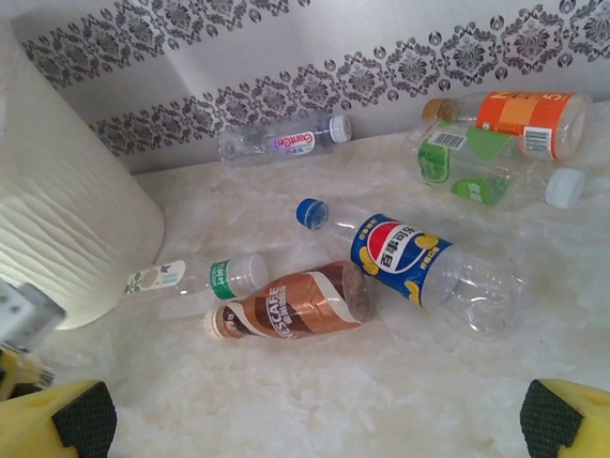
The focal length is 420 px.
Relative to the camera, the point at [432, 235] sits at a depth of 34 cm.
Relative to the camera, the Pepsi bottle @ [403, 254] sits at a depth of 33 cm.
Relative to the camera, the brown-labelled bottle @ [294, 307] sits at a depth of 35 cm.
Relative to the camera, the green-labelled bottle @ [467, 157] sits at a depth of 37 cm.
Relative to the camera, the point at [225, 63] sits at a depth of 52 cm.
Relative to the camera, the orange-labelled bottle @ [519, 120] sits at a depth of 37 cm.
